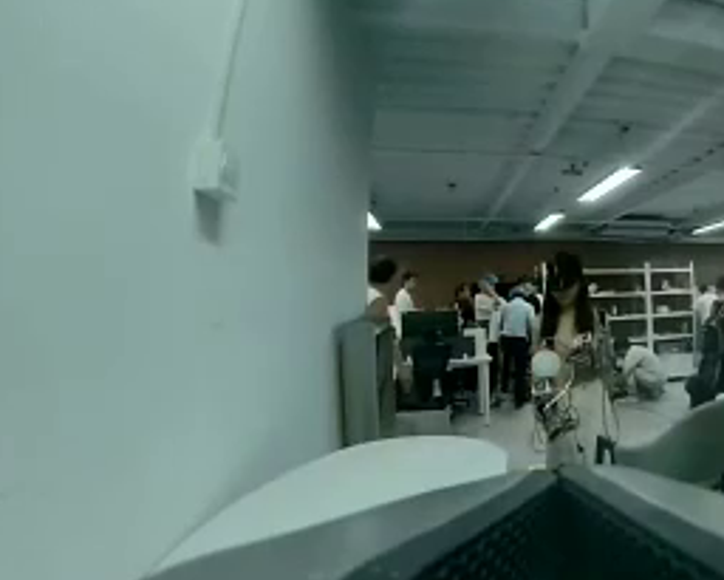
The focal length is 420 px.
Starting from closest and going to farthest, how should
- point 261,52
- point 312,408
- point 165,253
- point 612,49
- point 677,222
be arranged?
point 165,253 < point 261,52 < point 312,408 < point 612,49 < point 677,222

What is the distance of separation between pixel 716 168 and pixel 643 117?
49.17 inches

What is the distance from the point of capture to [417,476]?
2.866ft

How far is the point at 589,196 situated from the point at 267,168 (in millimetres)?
3706

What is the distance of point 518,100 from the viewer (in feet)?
9.063

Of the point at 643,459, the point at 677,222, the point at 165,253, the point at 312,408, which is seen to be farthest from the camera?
the point at 677,222

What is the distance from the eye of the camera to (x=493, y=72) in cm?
245.6

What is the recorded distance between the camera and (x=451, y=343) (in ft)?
13.516

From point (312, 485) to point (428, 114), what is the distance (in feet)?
9.532

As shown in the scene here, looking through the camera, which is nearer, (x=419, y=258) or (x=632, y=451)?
(x=632, y=451)

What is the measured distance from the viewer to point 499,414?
14.702ft

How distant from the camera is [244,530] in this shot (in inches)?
27.23

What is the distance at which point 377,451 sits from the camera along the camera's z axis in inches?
41.83

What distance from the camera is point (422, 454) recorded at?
1007mm

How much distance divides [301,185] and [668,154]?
3750 millimetres

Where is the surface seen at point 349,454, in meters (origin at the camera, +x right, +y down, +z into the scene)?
(-0.045, 0.392, 1.054)

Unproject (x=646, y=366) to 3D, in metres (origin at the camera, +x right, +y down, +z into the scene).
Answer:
(2.901, 0.889, 3.788)

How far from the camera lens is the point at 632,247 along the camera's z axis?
171.47 inches

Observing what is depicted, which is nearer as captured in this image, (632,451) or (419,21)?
(632,451)

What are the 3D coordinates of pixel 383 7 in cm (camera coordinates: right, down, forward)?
(0.7, -125.7, 175.8)

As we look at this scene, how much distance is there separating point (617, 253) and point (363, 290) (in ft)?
11.621

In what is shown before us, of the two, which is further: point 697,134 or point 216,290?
point 697,134

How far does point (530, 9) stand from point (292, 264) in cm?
157.0
